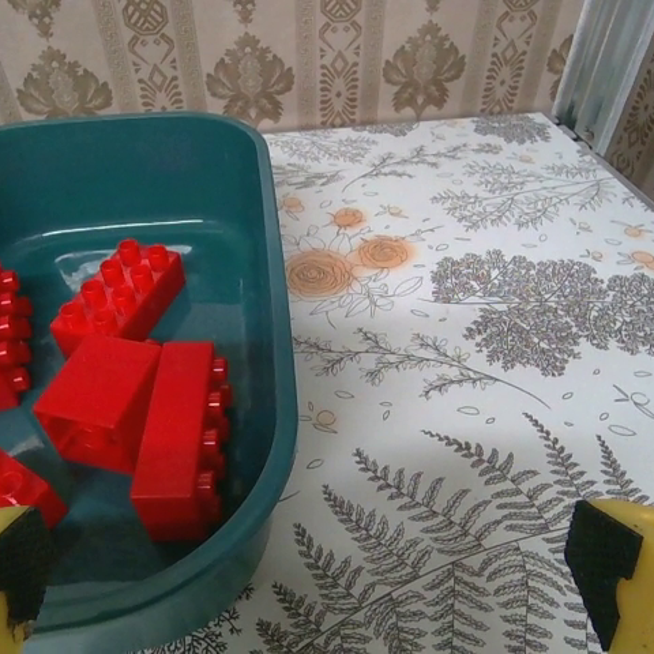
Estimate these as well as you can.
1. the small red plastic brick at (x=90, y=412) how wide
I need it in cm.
3.5 centimeters
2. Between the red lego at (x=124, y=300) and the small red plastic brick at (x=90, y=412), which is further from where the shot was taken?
the red lego
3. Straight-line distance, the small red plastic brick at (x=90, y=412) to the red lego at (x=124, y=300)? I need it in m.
0.065 meters
